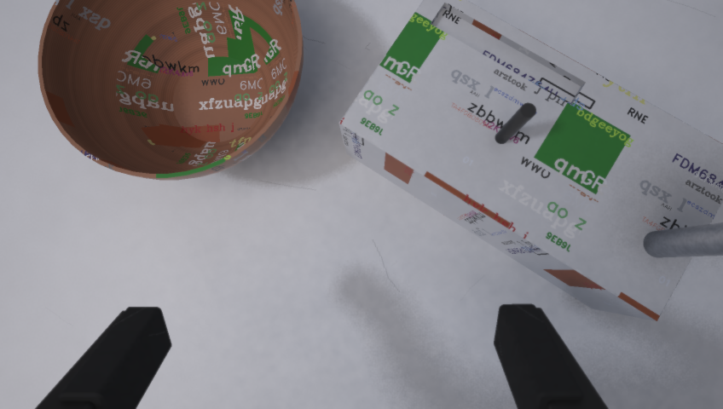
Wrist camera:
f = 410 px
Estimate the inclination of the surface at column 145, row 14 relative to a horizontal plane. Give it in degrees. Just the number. 60
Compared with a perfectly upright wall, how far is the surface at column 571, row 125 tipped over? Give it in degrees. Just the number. 90
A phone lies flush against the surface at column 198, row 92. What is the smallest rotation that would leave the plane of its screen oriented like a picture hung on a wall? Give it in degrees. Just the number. 90
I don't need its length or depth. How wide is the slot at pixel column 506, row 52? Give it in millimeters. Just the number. 9
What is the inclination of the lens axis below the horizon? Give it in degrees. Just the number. 81
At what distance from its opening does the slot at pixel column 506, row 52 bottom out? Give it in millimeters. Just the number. 3
